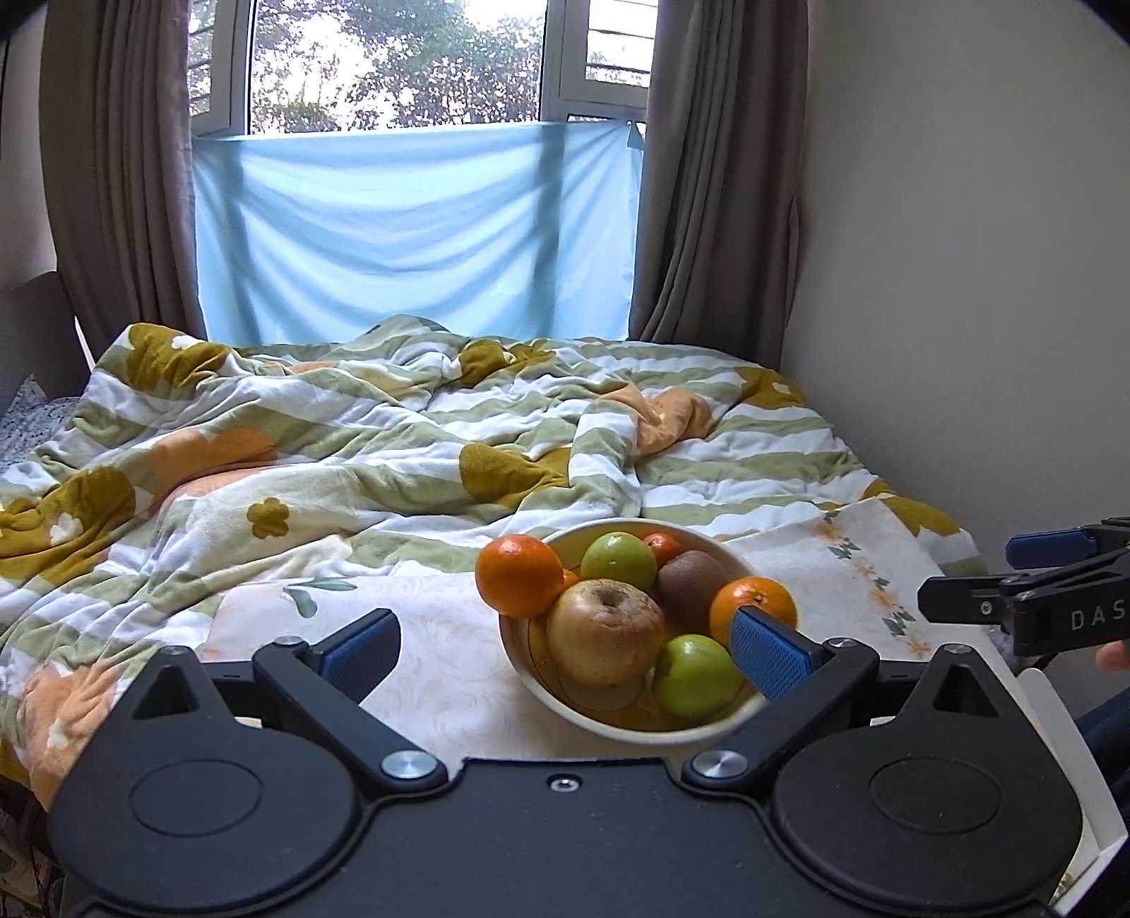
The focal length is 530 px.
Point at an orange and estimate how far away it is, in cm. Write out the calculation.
Position in the image: (520, 575)
Opposite edges: (475, 576), (563, 576)
Span in the image = 563 - 475 = 88 px
Real span ≈ 5.3 cm
Distance from the camera = focal length × real span / span in the image = 530 × 5.3 / 88 = 31.9 cm
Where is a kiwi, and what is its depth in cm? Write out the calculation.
Position in the image: (688, 581)
Opposite edges: (674, 627), (702, 552)
Span in the image = √((702 - 674)² + (627 - 552)²) = 80 px
Real span ≈ 5.7 cm
Distance from the camera = focal length × real span / span in the image = 530 × 5.7 / 80 = 37.8 cm
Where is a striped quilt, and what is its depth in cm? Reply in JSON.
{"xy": [202, 469], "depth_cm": 70.9}
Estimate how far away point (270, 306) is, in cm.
127.8
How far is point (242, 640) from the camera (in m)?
0.319
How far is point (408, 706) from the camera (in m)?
0.300
